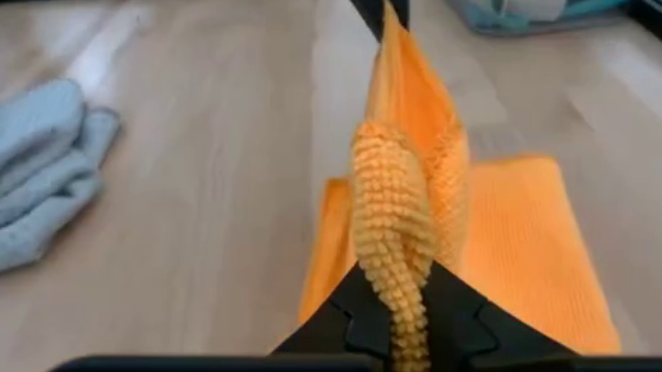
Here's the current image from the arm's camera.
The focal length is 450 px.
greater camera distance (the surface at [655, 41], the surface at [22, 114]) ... surface at [655, 41]
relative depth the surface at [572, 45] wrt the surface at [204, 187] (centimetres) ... 10.3
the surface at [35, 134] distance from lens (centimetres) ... 29.8
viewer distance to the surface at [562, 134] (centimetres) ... 30.0
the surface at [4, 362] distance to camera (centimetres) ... 20.9
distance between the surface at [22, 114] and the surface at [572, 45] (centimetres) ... 43.9
